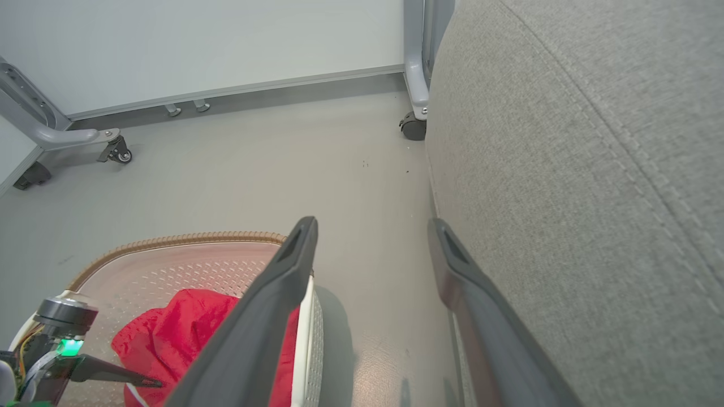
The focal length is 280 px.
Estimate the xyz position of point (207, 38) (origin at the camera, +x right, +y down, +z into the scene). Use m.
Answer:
(-0.347, -0.370, 0.617)

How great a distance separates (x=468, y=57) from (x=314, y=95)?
1.984 feet

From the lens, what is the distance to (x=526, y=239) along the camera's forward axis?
145mm

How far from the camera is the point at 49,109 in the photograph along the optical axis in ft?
2.319

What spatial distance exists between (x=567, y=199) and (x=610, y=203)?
1.8cm

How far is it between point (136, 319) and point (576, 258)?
461 millimetres

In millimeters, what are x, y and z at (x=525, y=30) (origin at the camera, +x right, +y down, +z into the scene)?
(115, -119, 189)

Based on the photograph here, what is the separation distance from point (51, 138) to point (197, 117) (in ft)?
1.091

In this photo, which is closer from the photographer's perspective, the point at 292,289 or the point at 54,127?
the point at 292,289

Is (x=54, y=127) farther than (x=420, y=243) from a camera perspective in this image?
Yes

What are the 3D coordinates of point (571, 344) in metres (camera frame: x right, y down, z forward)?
(0.088, 0.060, 0.112)

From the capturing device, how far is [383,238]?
0.477 m

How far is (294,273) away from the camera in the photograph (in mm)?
86

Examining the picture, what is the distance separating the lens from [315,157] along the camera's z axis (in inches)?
24.65

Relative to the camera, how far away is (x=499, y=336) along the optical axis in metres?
0.063

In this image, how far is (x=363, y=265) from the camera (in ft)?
1.482

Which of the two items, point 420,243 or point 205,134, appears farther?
point 205,134

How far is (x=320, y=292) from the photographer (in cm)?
43.2

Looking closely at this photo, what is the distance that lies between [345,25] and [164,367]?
0.682 m

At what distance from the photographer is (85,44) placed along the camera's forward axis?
0.603 m

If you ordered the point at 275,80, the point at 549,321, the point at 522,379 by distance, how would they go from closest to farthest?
1. the point at 522,379
2. the point at 549,321
3. the point at 275,80

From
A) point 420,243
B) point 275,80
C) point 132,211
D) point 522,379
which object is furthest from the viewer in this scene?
point 275,80

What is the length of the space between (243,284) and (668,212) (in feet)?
1.361
